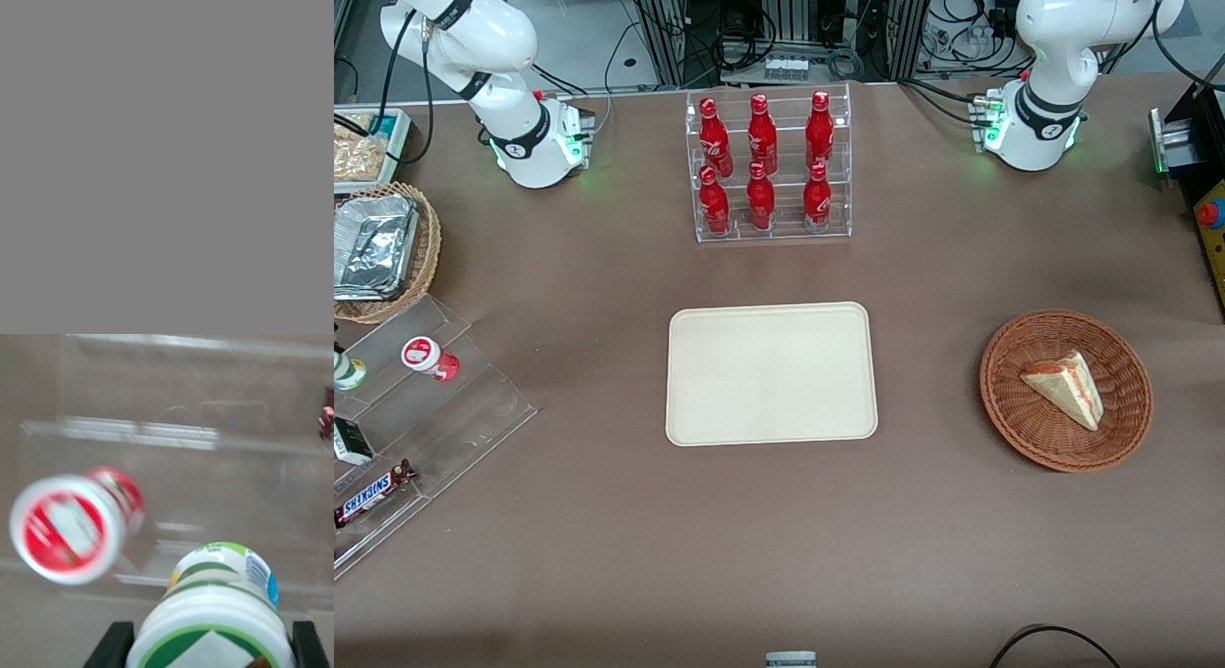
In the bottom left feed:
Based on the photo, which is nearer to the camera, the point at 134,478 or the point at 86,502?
the point at 86,502

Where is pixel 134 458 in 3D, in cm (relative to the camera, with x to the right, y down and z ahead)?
(-2.7, -3.8, 41.5)

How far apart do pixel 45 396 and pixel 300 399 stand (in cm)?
22.3

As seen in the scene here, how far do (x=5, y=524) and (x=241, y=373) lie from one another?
253 mm

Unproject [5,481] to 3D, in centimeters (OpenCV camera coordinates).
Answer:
(-14.2, -1.8, 43.8)

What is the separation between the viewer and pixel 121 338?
40.1 cm

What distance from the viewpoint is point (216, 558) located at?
0.20 m

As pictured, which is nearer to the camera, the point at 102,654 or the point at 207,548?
the point at 102,654

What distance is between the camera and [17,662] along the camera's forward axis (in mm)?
318

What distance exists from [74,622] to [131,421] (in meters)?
0.17

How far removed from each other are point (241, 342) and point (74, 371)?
148 mm

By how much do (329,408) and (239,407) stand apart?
0.265 feet

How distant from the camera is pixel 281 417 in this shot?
1.279 feet

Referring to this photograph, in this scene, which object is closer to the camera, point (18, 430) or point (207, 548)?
point (207, 548)

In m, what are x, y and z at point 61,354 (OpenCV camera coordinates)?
(-0.090, -0.127, 0.412)

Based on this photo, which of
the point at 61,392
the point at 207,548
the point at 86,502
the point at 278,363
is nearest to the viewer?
the point at 207,548

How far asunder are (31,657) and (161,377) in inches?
9.43

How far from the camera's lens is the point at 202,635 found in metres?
0.14

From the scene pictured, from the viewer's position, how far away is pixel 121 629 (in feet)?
0.47

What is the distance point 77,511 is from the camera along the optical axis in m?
0.25

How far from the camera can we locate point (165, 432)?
1.336 ft

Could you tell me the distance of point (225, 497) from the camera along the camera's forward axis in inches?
16.07

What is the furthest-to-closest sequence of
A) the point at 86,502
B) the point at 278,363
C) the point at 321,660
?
the point at 278,363, the point at 86,502, the point at 321,660
